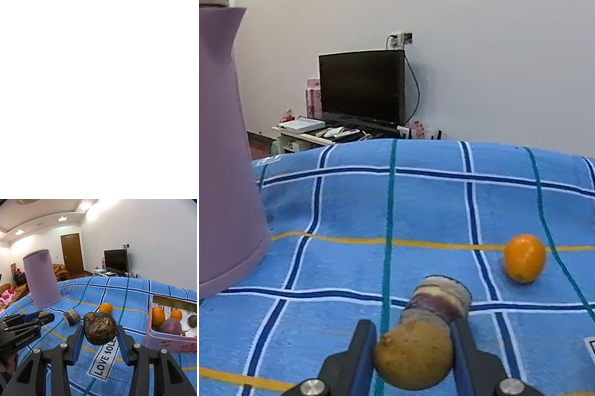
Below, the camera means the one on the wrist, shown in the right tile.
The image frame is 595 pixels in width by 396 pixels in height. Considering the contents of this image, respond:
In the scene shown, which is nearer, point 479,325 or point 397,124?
point 479,325

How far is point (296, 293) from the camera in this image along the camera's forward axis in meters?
0.215

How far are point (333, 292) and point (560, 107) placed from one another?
4.432ft

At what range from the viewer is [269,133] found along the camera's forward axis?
3.274 metres

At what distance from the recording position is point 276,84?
2863mm

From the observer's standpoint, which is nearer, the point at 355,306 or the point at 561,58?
the point at 355,306

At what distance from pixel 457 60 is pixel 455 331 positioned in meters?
1.624

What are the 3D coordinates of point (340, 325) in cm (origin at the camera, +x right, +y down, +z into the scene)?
(-3.8, 8.2, 18.6)

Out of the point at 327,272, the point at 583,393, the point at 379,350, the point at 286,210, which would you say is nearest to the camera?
the point at 379,350

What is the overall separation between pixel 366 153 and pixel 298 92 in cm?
261.1

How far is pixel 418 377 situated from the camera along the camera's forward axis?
91 millimetres

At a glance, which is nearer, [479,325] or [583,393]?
[583,393]

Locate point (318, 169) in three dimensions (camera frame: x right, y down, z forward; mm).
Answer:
(-85, -33, 330)

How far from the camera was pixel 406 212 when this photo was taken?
0.963 ft

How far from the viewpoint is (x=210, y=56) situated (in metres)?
0.174

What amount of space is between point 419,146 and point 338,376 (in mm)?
293

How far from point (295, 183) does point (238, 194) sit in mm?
102

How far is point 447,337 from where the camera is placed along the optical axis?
101mm

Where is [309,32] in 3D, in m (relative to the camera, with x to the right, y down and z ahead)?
(-0.732, -1.415, 2.270)

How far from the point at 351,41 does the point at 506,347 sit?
2208 millimetres

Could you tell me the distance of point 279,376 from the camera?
0.146 meters

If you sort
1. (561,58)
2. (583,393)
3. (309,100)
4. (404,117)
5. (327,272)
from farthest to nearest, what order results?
1. (309,100)
2. (404,117)
3. (561,58)
4. (327,272)
5. (583,393)

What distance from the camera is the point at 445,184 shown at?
312 mm
